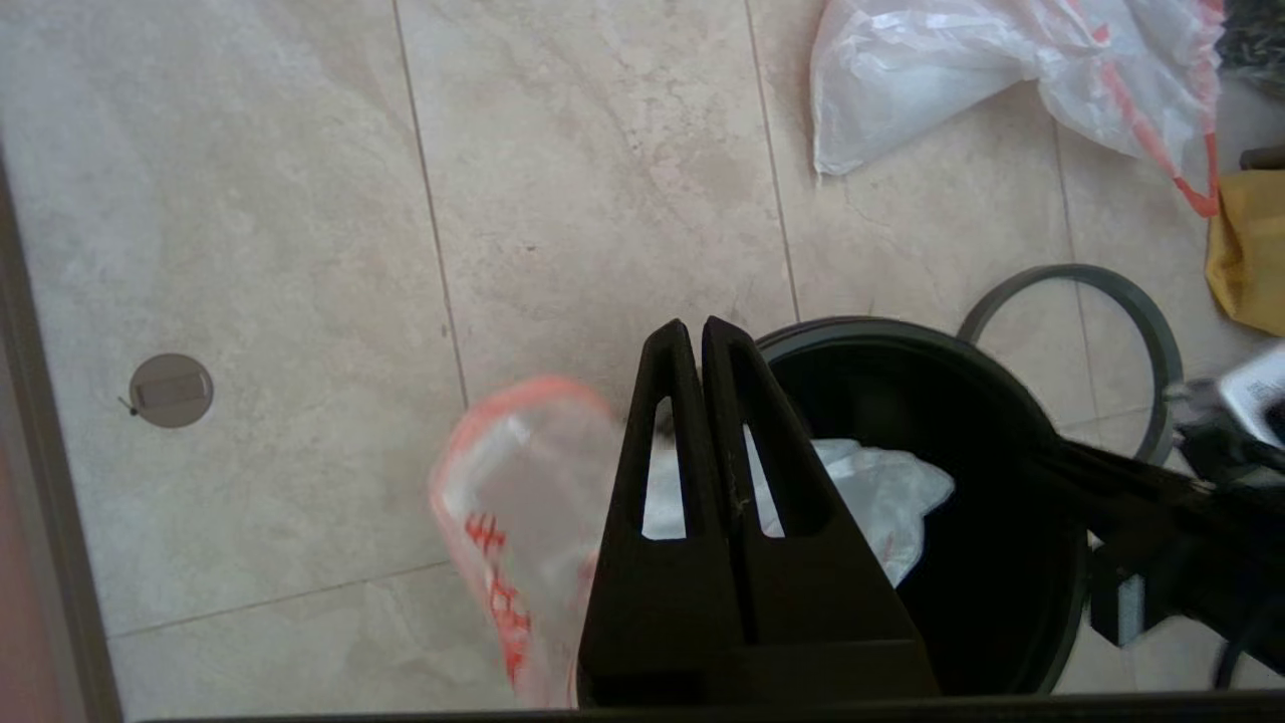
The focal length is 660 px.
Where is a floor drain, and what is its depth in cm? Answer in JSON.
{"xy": [171, 390], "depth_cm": 53.1}
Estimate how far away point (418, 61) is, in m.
0.533
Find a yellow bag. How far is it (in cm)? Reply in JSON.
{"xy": [1244, 252], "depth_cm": 64.9}
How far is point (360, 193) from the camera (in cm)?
53.5
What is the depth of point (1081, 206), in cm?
67.9
